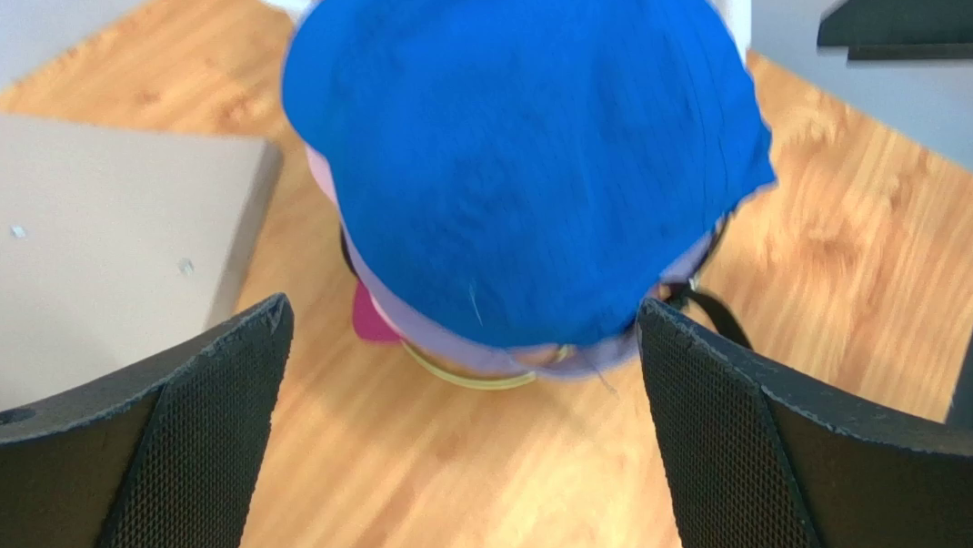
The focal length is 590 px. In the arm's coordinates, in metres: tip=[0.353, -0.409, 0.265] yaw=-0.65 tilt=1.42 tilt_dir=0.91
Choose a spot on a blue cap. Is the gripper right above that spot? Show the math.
Blue cap: pixel (532, 109)
Going straight down, the gripper lands at: (435, 477)
Gap right in the picture: about 0.023 m
Gap up in the picture: about 0.080 m
Picture right, in the arm's axes = (cos(yaw), sin(yaw)) = (cos(-0.65), sin(-0.65)) = (0.796, -0.605)
Picture up, in the arm's axes = (-sin(yaw), cos(yaw)) = (0.605, 0.796)
Move = gap right * picture right + gap up * picture up = 0.023 * (0.796, -0.605) + 0.080 * (0.605, 0.796) = (0.067, 0.050) m
New position = tip + move = (0.353, -0.409) + (0.067, 0.050) = (0.420, -0.359) m
Length of the move = sqrt(0.067^2 + 0.050^2) = 0.084 m
Lined up (within 0.02 m)? 0.084 >= 0.02, so no
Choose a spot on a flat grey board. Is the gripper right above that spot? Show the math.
Flat grey board: pixel (53, 259)
Going straight down, the gripper lands at: (435, 477)
Gap right in the picture: about -0.260 m
Gap up in the picture: about 0.125 m
Picture right, in the arm's axes = (cos(yaw), sin(yaw)) = (cos(-0.65), sin(-0.65)) = (0.796, -0.605)
Picture up, in the arm's axes = (-sin(yaw), cos(yaw)) = (0.605, 0.796)
Move = gap right * picture right + gap up * picture up = -0.260 * (0.796, -0.605) + 0.125 * (0.605, 0.796) = (-0.131, 0.257) m
New position = tip + move = (0.353, -0.409) + (-0.131, 0.257) = (0.222, -0.152) m
Length of the move = sqrt((-0.131)^2 + 0.257^2) = 0.288 m
Lined up (within 0.02 m)? 0.288 >= 0.02, so no
